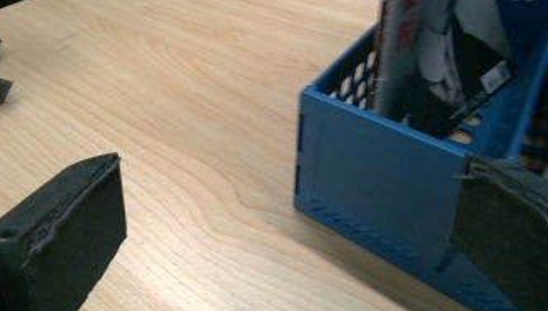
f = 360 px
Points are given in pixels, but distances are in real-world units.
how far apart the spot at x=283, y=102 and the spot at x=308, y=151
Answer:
12.6 cm
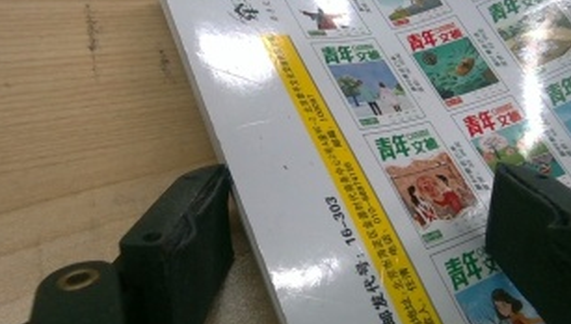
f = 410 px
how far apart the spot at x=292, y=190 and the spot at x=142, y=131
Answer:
6.0 cm
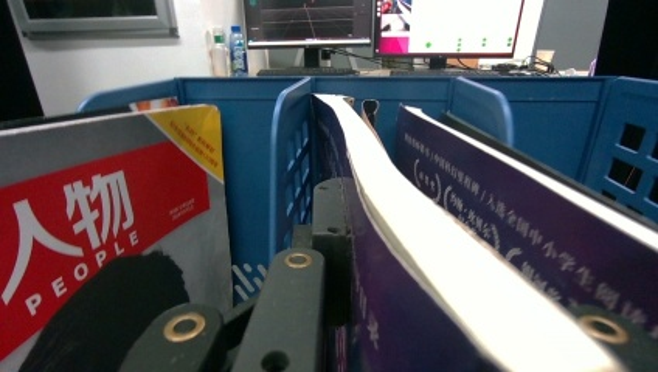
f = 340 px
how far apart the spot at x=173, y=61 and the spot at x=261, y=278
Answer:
127.6 cm
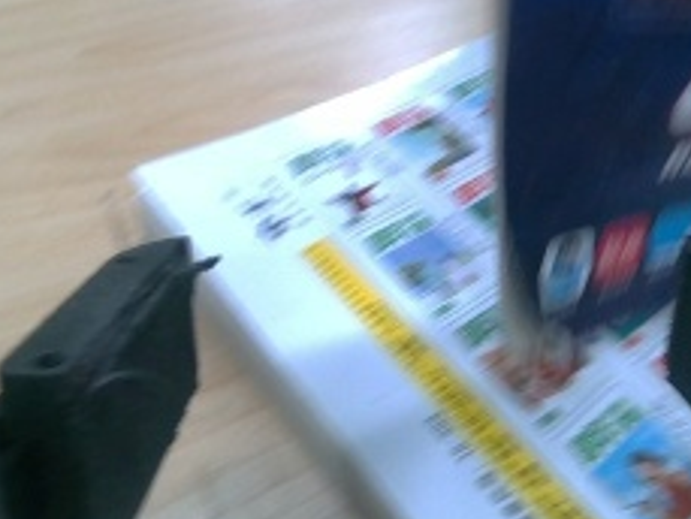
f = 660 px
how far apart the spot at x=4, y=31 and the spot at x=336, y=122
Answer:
15.5 cm
